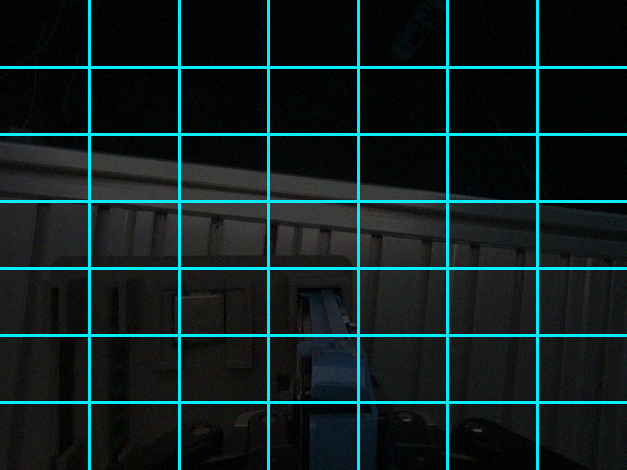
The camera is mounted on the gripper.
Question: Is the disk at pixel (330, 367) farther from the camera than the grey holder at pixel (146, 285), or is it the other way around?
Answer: The grey holder.

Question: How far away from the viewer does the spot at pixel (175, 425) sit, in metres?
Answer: Roughly 0.253 m.

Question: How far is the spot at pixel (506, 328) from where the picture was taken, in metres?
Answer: Roughly 0.306 m.

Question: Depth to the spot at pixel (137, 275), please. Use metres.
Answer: Roughly 0.262 m.

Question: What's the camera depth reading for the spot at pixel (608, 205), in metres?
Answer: Roughly 1.257 m.

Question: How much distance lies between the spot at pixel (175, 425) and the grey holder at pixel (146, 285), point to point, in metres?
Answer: Roughly 0.094 m.

